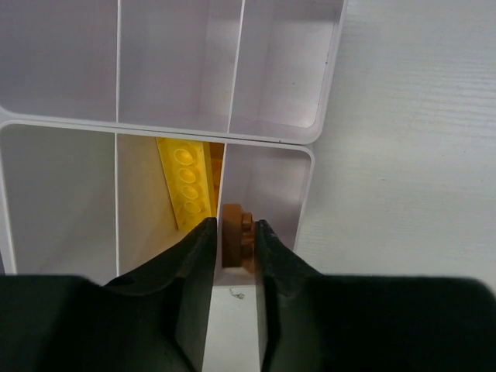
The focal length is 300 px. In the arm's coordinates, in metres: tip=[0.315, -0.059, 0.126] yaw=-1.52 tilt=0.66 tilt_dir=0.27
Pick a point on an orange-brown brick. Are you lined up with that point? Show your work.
Orange-brown brick: at (236, 235)
Where the gripper would land if lowered vertically: (233, 224)
Error right in the image ≈ 0.003 m
Error up in the image ≈ -0.002 m
Image right, in the arm's axes = (cos(yaw), sin(yaw)) = (cos(-1.52), sin(-1.52)) = (0.051, -0.999)
Image up, in the arm's axes = (-sin(yaw), cos(yaw)) = (0.999, 0.051)
Move = error right × image right + error up × image up = 0.003 × (0.051, -0.999) + (-0.002) × (0.999, 0.051) = (-0.002, -0.003) m
Target = tip + move = (0.315, -0.059) + (-0.002, -0.003) = (0.313, -0.062) m
Distance to move = √((-0.002)² + (-0.003)²) = 0.004 m
Lined up (within 0.02 m)? 0.004 < 0.02, so yes
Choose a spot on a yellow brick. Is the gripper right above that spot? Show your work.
Yellow brick: at (186, 183)
Where the gripper would land if lowered vertically: (233, 224)
Error right in the image ≈ -0.046 m
Error up in the image ≈ 0.006 m
Image right, in the arm's axes = (cos(yaw), sin(yaw)) = (cos(-1.52), sin(-1.52)) = (0.051, -0.999)
Image up, in the arm's axes = (-sin(yaw), cos(yaw)) = (0.999, 0.051)
Move = error right × image right + error up × image up = -0.046 × (0.051, -0.999) + 0.006 × (0.999, 0.051) = (0.004, 0.046) m
Target = tip + move = (0.315, -0.059) + (0.004, 0.046) = (0.319, -0.013) m
Distance to move = √(0.004² + 0.046²) = 0.046 m
Lined up (within 0.02 m)? 0.046 ≥ 0.02, so no
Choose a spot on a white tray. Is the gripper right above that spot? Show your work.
White tray: at (317, 124)
Where the gripper would land if lowered vertically: (233, 224)
Error right in the image ≈ 0.040 m
Error up in the image ≈ 0.047 m
Image right, in the arm's axes = (cos(yaw), sin(yaw)) = (cos(-1.52), sin(-1.52)) = (0.051, -0.999)
Image up, in the arm's axes = (-sin(yaw), cos(yaw)) = (0.999, 0.051)
Move = error right × image right + error up × image up = 0.040 × (0.051, -0.999) + 0.047 × (0.999, 0.051) = (0.049, -0.038) m
Target = tip + move = (0.315, -0.059) + (0.049, -0.038) = (0.364, -0.097) m
Distance to move = √(0.049² + (-0.038)²) = 0.062 m
Lined up (within 0.02 m)? 0.062 ≥ 0.02, so no
